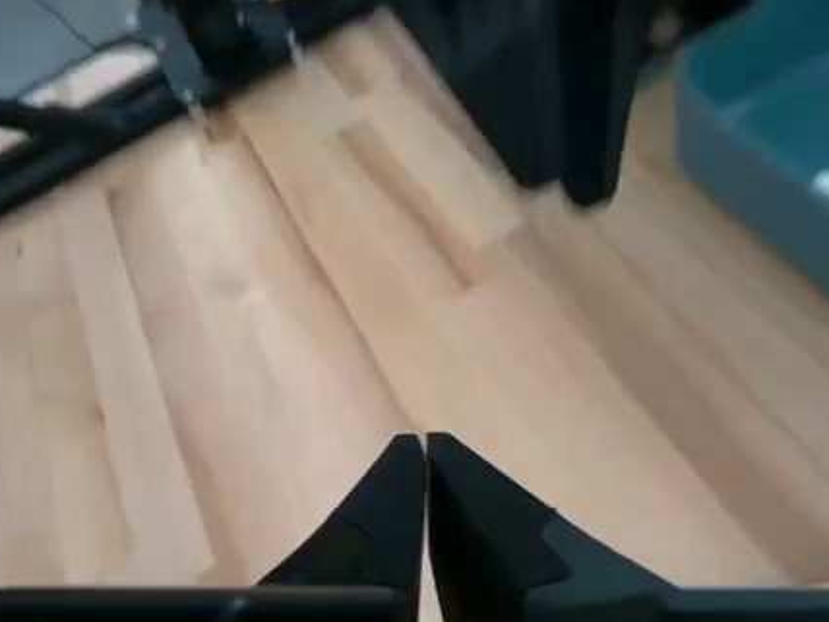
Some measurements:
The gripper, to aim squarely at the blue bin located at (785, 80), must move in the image up.
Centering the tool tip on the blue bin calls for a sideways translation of twenty-seven centimetres to the right.
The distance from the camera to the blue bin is forty-one centimetres.
